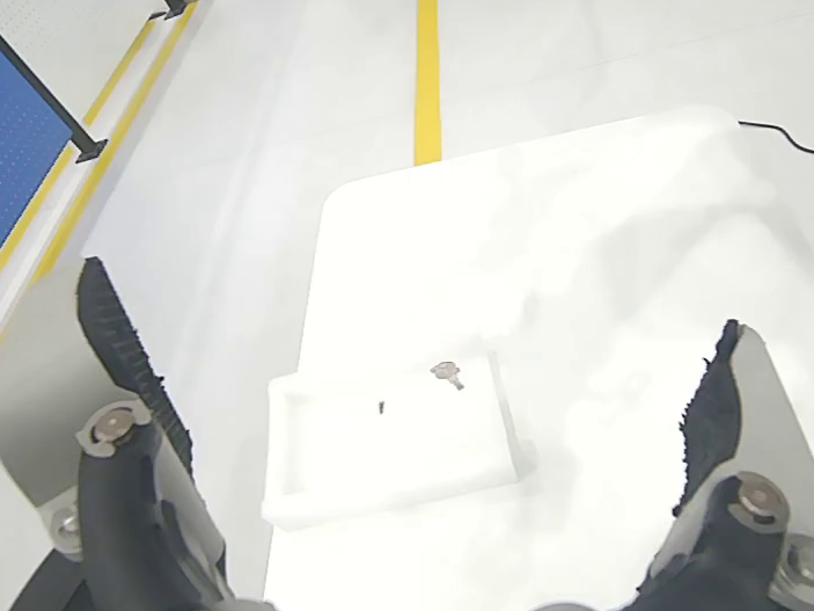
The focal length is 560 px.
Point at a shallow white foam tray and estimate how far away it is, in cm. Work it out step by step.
Location: (339, 457)
Endpoints: (267, 456), (505, 414)
Apparent size = sqrt((505 - 267)^2 + (456 - 414)^2) = 242 px
Actual size ≈ 25.5 cm
Distance from the camera = focal length * actual size / apparent size = 560 * 25.5 / 242 = 59.0 cm
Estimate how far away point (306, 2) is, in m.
3.066
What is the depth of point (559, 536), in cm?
49.5
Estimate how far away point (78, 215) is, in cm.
241.6
